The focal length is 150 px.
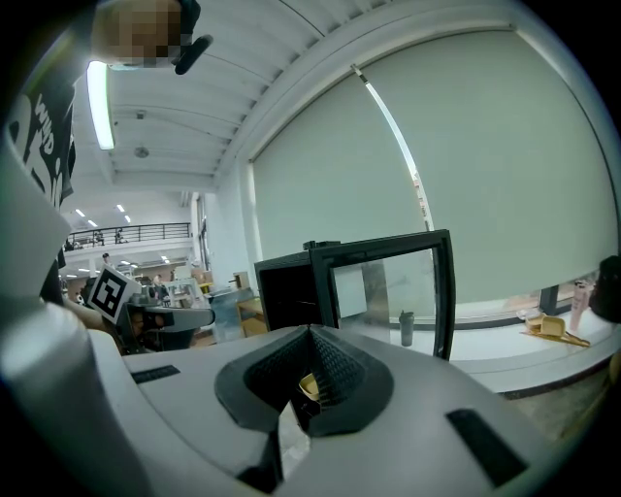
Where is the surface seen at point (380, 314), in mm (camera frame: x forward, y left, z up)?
(318, -172, -157)

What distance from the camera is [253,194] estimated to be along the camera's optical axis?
196.9 cm

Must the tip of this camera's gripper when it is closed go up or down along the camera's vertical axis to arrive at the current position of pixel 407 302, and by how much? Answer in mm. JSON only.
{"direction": "down", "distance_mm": 85}

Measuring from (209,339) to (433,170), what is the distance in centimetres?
309.6

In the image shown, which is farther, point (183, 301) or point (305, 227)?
point (183, 301)

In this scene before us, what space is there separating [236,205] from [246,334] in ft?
5.72

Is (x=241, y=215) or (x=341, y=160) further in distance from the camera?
(x=241, y=215)

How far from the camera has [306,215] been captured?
4.487ft

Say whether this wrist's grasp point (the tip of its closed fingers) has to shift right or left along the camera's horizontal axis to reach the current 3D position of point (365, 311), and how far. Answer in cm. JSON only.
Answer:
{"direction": "right", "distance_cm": 13.2}

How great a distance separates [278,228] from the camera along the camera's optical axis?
1658 millimetres

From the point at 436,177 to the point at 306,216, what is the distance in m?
1.07

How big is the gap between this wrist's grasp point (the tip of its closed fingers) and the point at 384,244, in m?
0.24

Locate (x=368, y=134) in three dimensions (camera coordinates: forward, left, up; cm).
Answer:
(88.9, -43.9, 88.0)

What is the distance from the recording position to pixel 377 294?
1.028 feet

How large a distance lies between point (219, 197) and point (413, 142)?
3.00 metres

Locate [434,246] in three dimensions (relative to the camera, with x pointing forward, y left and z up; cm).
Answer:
(31.4, -32.4, 1.2)

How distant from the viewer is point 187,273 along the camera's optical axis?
2570 millimetres

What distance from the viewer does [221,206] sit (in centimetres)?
238.5

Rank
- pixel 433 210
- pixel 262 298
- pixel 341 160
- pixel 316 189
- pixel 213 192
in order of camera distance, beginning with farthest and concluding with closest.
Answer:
pixel 213 192 > pixel 316 189 > pixel 341 160 > pixel 433 210 > pixel 262 298

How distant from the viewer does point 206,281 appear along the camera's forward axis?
353.7cm

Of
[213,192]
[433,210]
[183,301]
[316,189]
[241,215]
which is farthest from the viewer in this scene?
[213,192]

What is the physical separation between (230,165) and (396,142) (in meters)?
2.42

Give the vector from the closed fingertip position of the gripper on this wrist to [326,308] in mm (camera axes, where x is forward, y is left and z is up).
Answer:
(151, -37, -53)

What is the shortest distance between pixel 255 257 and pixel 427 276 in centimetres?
184.4

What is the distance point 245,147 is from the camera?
175.9cm

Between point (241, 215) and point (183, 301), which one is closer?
point (241, 215)

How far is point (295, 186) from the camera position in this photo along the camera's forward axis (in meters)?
1.43
